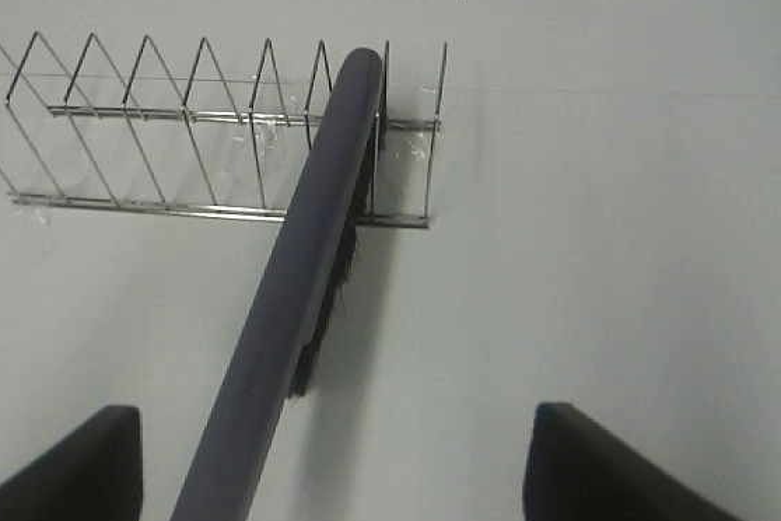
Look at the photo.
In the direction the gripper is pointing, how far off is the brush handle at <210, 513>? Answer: 13.0 centimeters
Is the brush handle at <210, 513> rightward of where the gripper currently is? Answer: no
